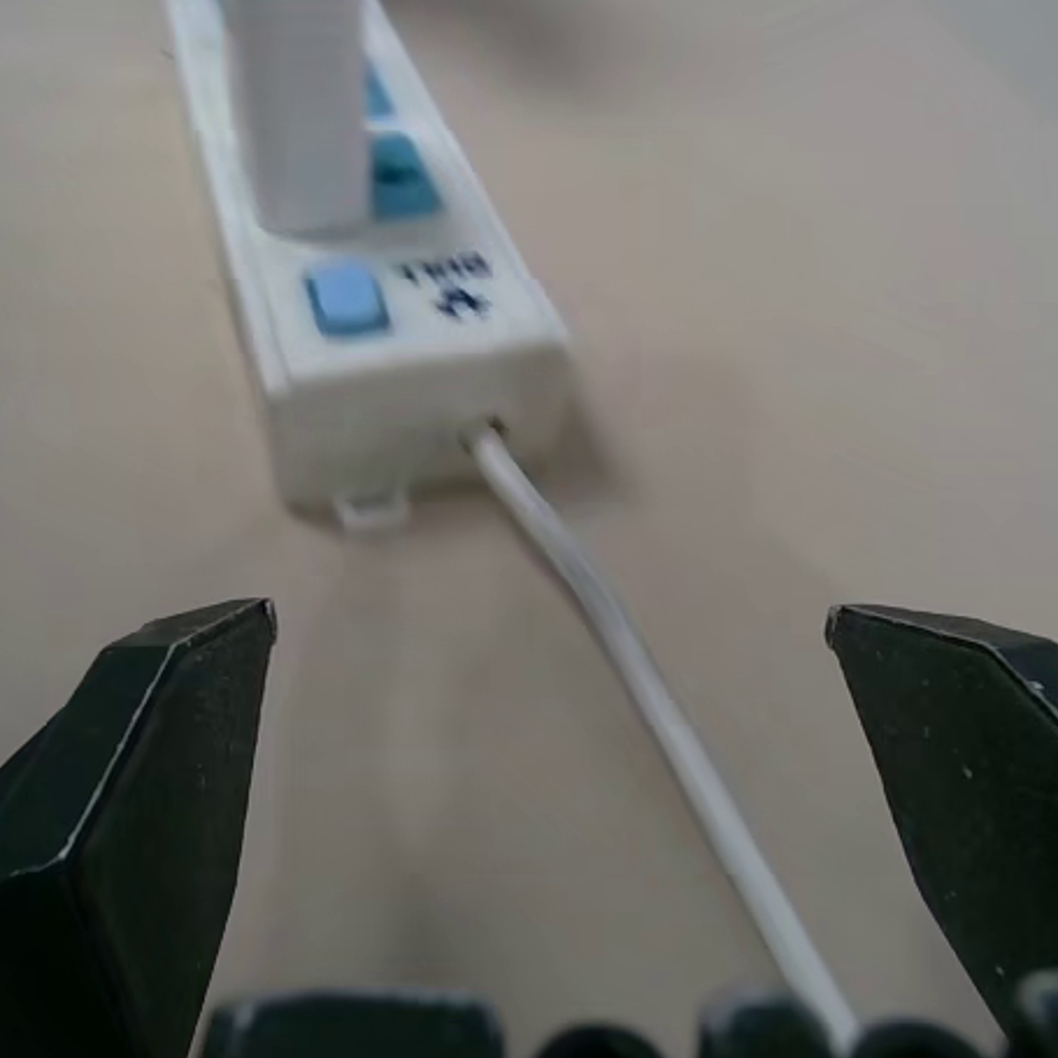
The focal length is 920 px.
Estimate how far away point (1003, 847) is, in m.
0.073
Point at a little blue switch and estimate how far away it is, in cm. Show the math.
Location: (345, 301)
Opposite edges: (312, 311), (380, 288)
Size in pixels = sqrt((380 - 312)^2 + (311 - 288)^2) = 72 px
Real size ≈ 1.4 cm
Depth = focal length * real size / size in pixels = 920 * 1.4 / 72 = 17.9 cm
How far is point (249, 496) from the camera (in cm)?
19.2
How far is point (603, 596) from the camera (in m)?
0.175
